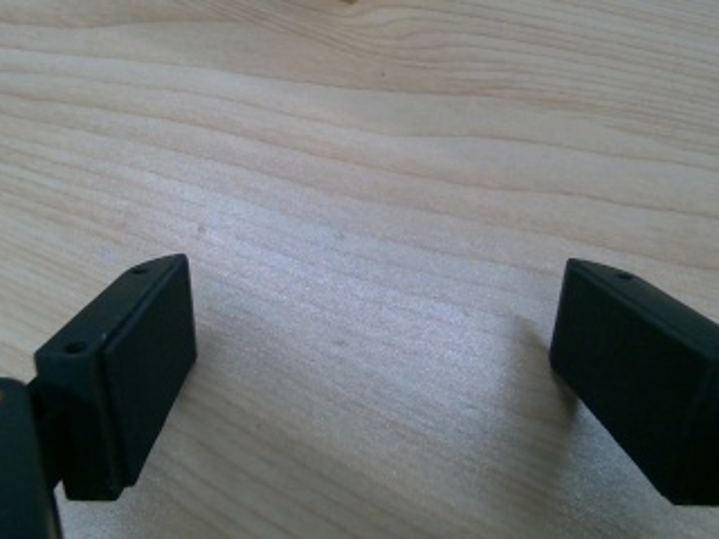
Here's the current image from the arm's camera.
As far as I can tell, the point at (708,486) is 6.7 cm from the camera.
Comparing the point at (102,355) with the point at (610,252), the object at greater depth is the point at (610,252).
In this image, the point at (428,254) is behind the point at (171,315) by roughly 3.7 cm.
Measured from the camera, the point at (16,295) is 10.6 cm away.
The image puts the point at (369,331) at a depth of 10.7 cm.
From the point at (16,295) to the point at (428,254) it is 9.5 cm.
